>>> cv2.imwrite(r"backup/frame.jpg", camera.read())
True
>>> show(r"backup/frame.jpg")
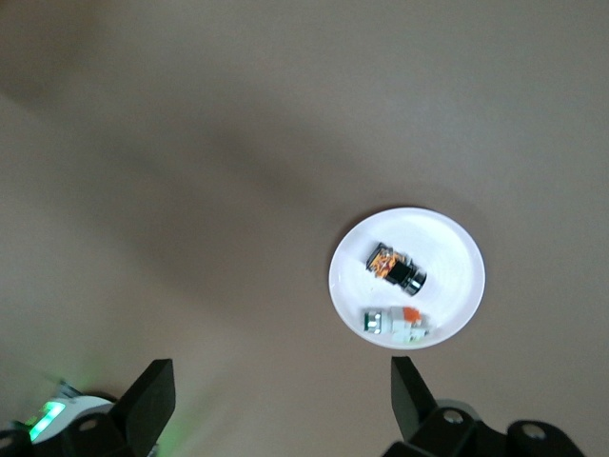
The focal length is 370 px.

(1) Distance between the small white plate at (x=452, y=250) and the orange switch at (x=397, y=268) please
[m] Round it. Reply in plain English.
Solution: Somewhere around 0.07 m.
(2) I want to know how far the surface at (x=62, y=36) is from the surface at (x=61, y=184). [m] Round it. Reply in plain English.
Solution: Around 0.18 m, point to point.
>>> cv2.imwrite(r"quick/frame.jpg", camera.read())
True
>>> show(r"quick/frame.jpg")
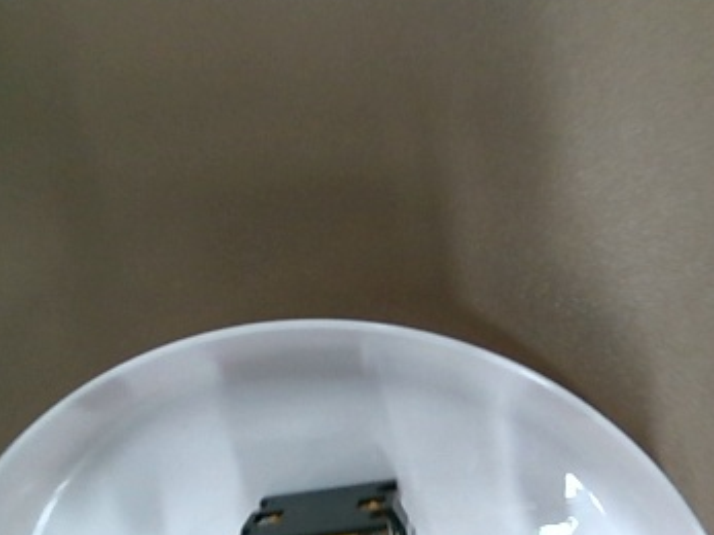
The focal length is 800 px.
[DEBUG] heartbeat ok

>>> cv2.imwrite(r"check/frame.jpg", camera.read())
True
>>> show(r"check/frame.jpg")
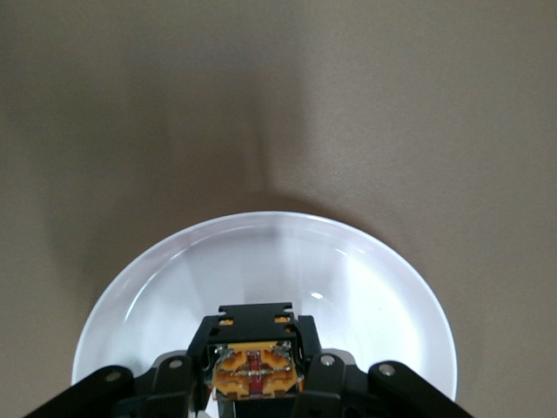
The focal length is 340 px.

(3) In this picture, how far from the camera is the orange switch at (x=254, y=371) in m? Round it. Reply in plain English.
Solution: About 0.12 m.
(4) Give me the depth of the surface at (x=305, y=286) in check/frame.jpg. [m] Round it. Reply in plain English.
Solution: It's about 0.17 m away.
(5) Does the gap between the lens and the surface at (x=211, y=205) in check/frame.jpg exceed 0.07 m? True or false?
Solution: true
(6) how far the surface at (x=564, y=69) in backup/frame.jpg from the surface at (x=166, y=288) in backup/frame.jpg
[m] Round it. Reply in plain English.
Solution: They're about 0.55 m apart.
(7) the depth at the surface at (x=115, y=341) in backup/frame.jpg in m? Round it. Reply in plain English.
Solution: It's roughly 0.56 m from the lens.
